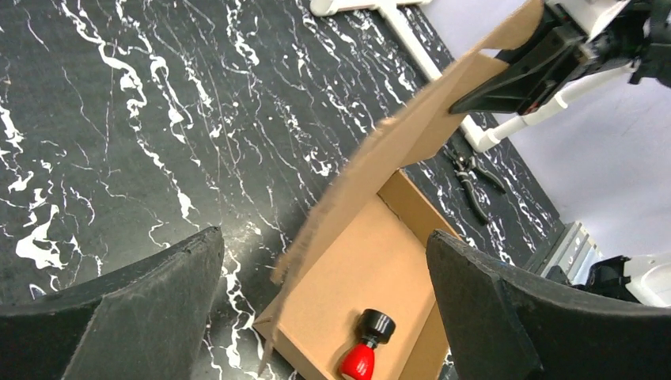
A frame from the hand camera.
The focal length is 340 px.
What's the depth to point (249, 163)?
A) 9.5 centimeters
B) 42.3 centimeters
C) 20.1 centimeters
B
Can you tell if point (384, 299) is more than 30 centimeters away from the camera?
A) Yes
B) No
A
Point (179, 278) further away than point (406, 94)?
A) Yes
B) No
B
quick check: point (418, 153) or point (472, 218) closer to cam?
A) point (472, 218)
B) point (418, 153)
B
